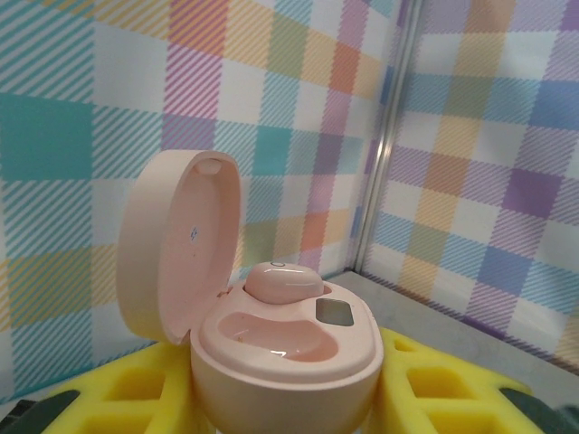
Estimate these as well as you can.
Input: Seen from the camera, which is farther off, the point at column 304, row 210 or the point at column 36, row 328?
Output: point at column 304, row 210
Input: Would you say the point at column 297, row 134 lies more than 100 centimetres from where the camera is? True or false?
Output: False.
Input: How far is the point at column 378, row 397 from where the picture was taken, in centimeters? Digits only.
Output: 6.6
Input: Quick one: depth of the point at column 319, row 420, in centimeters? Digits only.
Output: 5.7
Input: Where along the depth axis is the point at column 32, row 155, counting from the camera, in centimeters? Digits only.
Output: 37.6
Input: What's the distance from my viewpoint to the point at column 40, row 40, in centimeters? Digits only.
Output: 35.4
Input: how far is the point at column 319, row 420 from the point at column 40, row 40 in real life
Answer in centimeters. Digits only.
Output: 44.4
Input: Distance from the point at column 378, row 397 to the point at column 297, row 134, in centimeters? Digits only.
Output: 64.5
